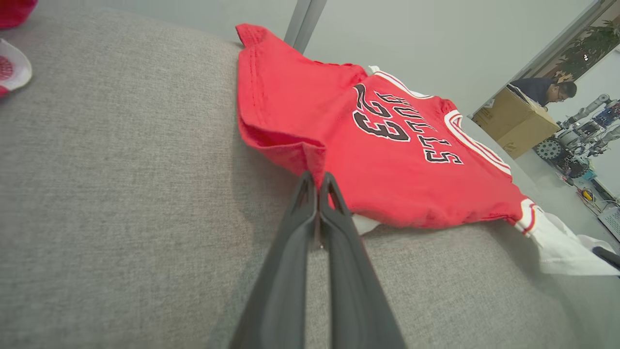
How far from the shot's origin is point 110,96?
0.143 m

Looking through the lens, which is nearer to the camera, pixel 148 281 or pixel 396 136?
pixel 148 281

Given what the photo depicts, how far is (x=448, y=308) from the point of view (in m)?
0.158

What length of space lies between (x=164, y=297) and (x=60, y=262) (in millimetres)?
43

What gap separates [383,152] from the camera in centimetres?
22.0

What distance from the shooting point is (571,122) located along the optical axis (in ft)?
6.138

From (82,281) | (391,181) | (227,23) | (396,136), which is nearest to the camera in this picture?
(82,281)

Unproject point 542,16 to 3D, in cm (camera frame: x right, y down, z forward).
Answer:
(74.6, -48.5, 70.2)

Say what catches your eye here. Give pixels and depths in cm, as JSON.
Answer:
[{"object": "cardboard box", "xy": [516, 126], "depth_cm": 93.9}, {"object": "person", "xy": [548, 89], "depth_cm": 202.6}]

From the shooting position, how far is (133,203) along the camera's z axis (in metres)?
0.112

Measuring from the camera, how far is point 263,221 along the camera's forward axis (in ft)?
0.449

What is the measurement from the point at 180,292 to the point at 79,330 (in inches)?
1.39

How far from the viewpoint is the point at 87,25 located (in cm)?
17.7

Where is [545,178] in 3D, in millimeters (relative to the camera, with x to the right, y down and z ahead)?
(1894, 82, 1814)

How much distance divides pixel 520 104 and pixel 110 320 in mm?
1294

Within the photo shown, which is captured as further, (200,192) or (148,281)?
(200,192)

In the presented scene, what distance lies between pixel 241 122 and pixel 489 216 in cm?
25.6

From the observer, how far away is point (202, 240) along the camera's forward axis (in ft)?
0.382
